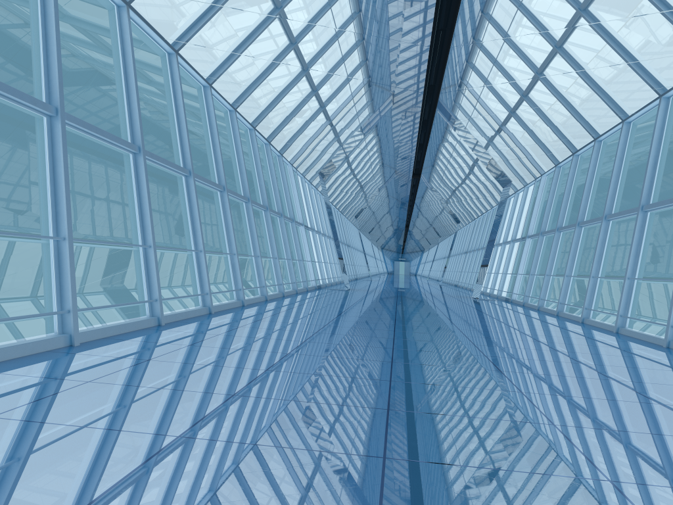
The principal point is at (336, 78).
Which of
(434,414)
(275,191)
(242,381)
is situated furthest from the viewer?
(275,191)

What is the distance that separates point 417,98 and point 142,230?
4714 mm

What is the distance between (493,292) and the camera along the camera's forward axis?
1998 centimetres

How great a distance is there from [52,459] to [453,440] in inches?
76.7

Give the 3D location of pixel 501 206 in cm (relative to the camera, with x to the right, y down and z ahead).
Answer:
(648, 502, 2189)

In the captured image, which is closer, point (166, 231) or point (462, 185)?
point (462, 185)

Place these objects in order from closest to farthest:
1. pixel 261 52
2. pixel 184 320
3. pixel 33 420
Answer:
pixel 33 420 → pixel 184 320 → pixel 261 52

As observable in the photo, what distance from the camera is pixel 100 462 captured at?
234 centimetres

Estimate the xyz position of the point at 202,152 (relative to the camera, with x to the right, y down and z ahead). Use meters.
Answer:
(-7.43, 4.06, 30.89)

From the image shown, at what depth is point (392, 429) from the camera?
310cm

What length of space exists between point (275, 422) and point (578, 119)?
35.5ft

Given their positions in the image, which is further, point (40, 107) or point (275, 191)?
point (275, 191)

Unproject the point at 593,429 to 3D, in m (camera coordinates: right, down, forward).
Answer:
(1.56, 2.11, 3.36)

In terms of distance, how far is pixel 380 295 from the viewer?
18.2m

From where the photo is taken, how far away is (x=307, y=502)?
207cm

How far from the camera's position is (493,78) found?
28.2ft

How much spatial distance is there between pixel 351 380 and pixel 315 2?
4072mm

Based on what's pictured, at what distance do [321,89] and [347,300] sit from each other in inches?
278

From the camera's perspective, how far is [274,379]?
4226 mm

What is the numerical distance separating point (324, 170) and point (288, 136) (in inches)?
208

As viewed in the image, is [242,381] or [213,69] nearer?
[242,381]

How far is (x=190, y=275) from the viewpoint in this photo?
26.1 meters

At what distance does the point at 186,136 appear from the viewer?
389 inches
